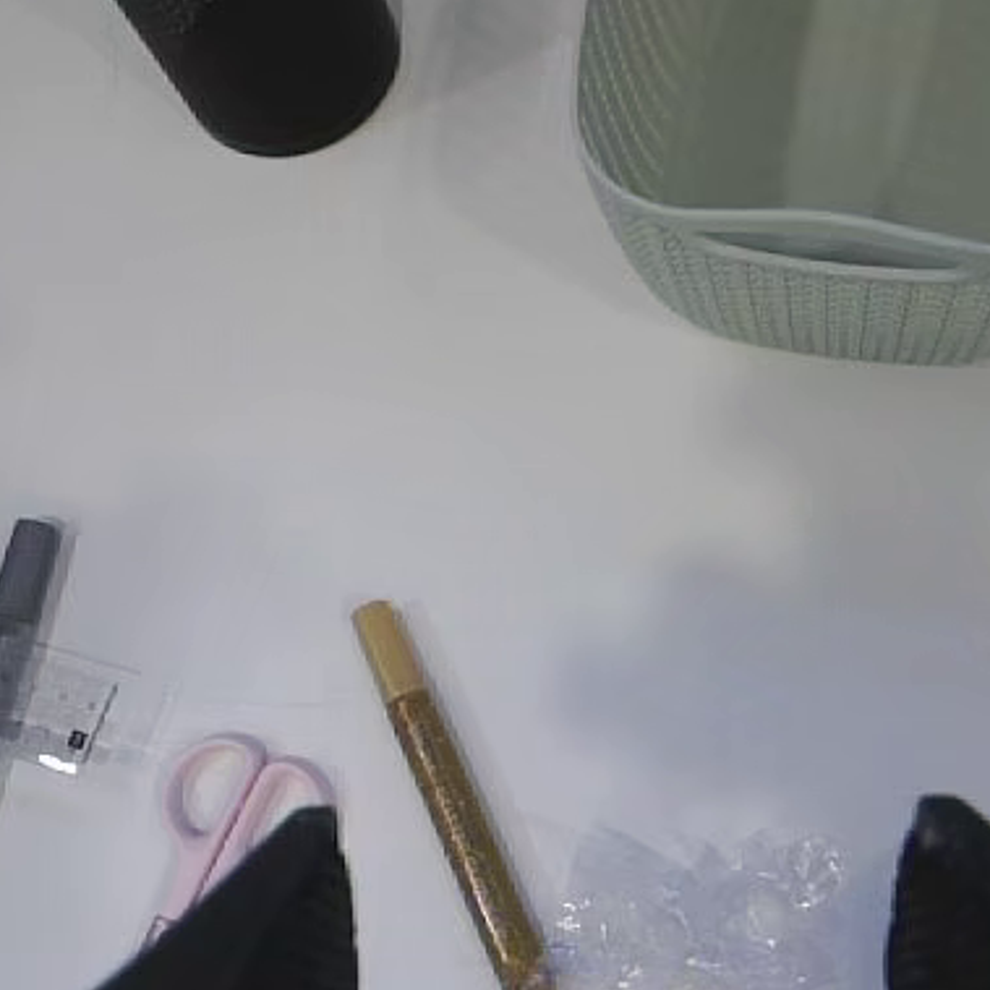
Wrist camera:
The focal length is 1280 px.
Q1. gripper-frame offset to the green woven basket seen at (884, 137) in inches? Round it. Spell it out.
A1. Four inches right, one inch up, thirteen inches forward.

Q2. In this wrist-cam shot, is the gold pen right of the fingers? Reply YES or NO.
A2. NO.

Q3. How far is the gold pen beyond where the jaws currently end, along the gripper axis in inches? Round it. Spell it out.
A3. Eight inches.

